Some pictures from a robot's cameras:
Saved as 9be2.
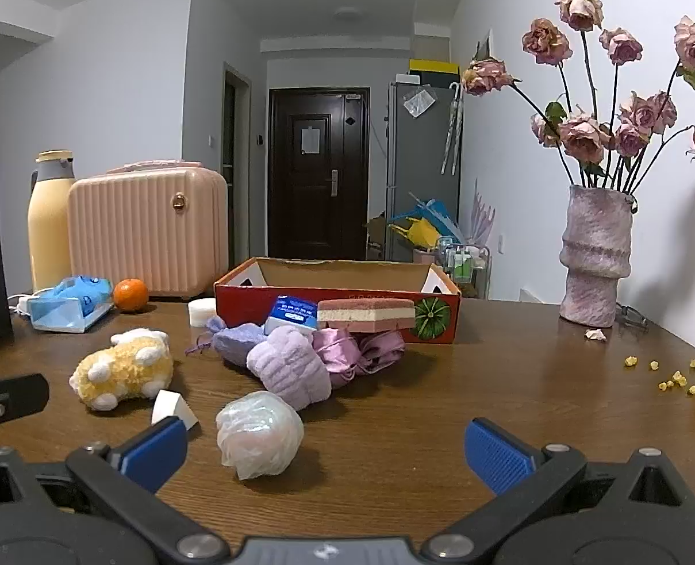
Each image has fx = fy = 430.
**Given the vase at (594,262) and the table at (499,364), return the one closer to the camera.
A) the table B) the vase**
A

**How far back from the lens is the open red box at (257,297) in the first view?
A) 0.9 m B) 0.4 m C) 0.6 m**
C

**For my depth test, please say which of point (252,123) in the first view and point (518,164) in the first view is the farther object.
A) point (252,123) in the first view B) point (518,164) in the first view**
A

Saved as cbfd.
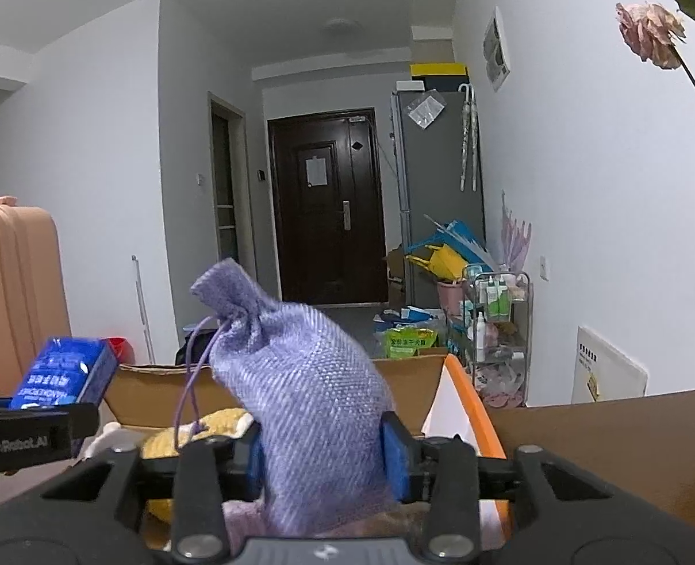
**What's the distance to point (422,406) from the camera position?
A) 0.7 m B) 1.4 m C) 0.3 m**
C

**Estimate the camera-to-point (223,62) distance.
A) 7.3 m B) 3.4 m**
B

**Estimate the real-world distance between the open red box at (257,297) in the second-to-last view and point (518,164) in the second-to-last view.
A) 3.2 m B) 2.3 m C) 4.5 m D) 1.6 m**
D

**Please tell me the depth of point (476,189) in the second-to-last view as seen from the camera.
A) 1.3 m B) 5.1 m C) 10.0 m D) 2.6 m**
D

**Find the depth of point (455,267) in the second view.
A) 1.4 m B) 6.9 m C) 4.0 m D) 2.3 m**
D

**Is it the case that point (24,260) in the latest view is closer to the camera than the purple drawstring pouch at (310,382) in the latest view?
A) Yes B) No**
B

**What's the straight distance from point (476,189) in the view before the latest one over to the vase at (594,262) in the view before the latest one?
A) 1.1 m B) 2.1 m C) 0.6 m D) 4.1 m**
B

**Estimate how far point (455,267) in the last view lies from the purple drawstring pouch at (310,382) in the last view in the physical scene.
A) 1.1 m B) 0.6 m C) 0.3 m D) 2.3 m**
D

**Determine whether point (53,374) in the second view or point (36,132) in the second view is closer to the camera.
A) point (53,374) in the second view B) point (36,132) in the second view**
A

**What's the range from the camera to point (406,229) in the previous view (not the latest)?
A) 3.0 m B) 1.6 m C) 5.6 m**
A

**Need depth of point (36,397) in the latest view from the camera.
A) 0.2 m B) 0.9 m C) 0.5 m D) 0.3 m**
A

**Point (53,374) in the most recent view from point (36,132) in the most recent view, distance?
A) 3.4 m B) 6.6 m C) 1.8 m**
A

